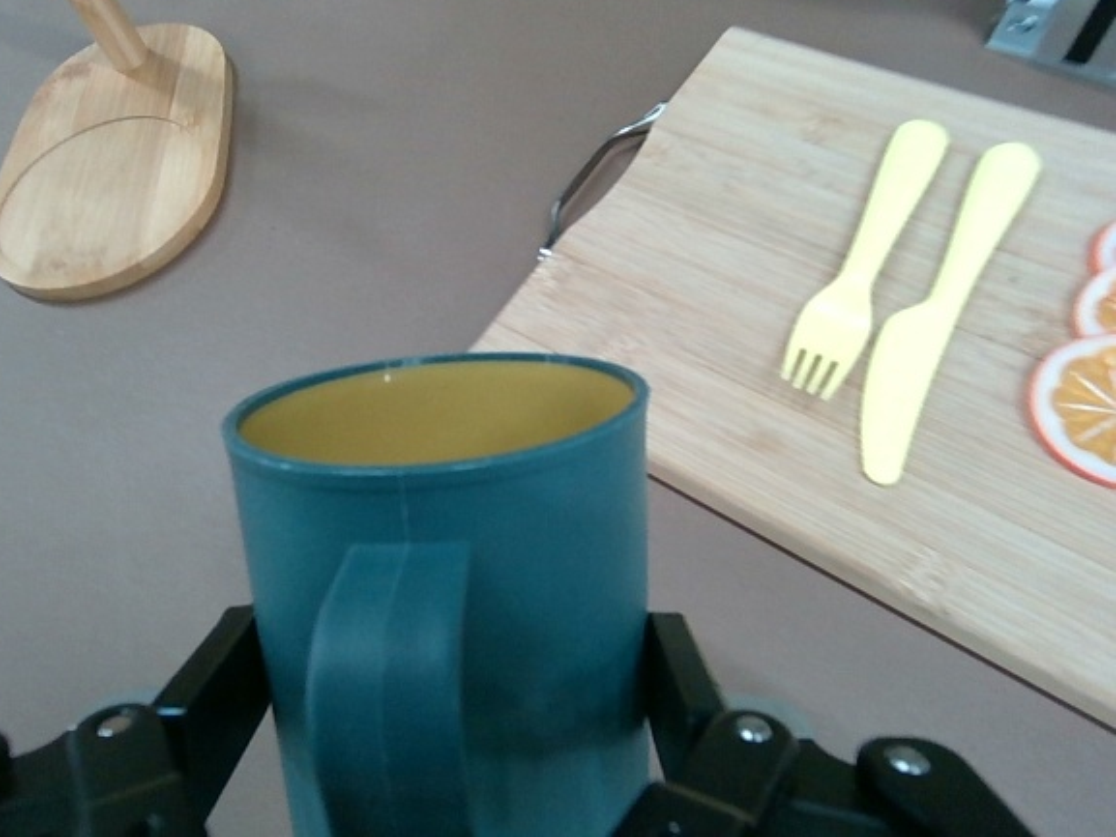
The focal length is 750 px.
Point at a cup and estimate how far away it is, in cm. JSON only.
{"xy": [443, 509], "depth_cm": 10.9}
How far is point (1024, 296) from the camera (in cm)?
28.9
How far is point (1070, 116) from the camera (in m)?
0.347
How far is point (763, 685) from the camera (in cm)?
24.9
